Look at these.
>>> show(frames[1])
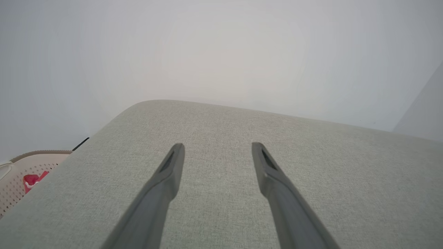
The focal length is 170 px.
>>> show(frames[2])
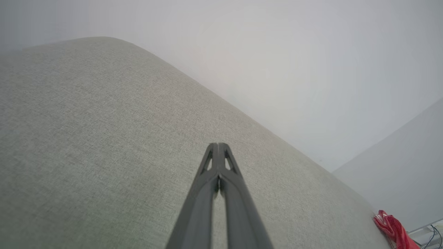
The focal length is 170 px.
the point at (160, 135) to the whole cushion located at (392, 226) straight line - 598 millimeters
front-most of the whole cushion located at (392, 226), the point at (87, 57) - the point at (87, 57)
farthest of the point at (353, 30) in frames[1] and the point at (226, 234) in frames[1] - the point at (353, 30) in frames[1]
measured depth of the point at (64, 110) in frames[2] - 181 millimeters
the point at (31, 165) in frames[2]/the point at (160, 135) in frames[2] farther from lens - the point at (160, 135) in frames[2]
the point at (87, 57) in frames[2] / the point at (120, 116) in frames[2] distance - 140 millimeters
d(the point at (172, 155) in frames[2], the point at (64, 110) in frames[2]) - 128 millimeters
